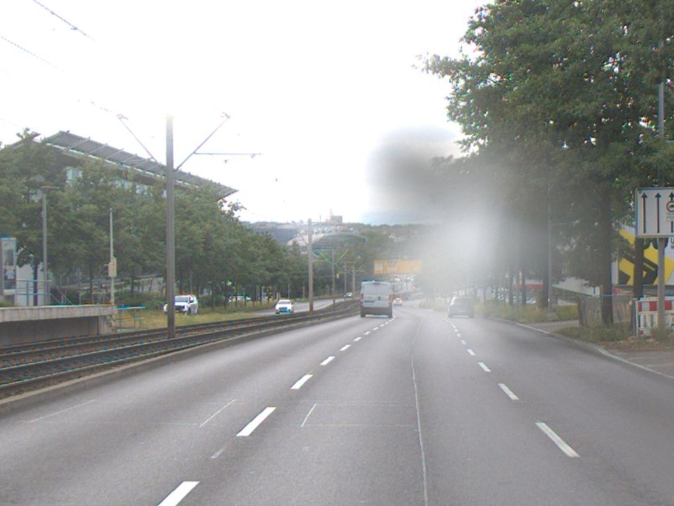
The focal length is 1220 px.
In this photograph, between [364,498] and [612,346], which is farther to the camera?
[612,346]

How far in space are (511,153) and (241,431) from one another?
24.6m

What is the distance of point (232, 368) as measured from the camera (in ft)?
73.7

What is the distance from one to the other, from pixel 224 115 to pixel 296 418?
28.6 meters

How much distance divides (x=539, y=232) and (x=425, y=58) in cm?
2336

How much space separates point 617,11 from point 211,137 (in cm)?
2492

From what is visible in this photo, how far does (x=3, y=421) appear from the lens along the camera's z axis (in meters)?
13.7

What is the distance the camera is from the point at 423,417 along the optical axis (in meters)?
14.3

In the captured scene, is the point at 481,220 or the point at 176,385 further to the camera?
the point at 481,220

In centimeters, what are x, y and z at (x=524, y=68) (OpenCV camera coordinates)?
(585, -546, 3772)

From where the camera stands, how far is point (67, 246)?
258 ft

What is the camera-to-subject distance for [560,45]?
1341 inches

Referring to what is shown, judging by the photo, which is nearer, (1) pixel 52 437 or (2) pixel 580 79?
(1) pixel 52 437

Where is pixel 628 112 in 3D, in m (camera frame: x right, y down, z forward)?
(9.42, -4.32, 39.06)

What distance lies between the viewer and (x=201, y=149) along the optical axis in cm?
4195

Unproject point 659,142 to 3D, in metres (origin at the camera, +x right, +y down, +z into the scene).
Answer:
(8.33, -2.74, 31.11)

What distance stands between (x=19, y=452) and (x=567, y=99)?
84.7 ft

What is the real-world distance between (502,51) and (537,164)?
14.9 feet

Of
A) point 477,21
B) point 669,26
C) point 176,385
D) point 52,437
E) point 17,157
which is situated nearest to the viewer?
point 52,437

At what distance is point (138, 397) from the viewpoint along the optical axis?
1669 centimetres

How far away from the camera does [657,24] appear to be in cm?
1897

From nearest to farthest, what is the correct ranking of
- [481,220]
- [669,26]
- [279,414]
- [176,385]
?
[279,414] < [669,26] < [176,385] < [481,220]

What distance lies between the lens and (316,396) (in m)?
17.0
